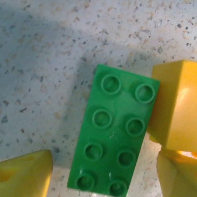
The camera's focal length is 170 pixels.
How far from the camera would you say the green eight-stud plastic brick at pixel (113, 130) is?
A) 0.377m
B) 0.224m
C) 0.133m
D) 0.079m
D
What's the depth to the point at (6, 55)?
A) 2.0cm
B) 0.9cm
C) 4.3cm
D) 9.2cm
D
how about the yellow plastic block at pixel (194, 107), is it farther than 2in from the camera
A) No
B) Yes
B
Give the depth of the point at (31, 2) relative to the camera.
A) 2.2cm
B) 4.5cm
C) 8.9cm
C
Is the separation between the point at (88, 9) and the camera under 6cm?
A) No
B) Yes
A
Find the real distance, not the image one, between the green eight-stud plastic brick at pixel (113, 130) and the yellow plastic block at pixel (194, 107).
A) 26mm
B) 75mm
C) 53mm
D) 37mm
D
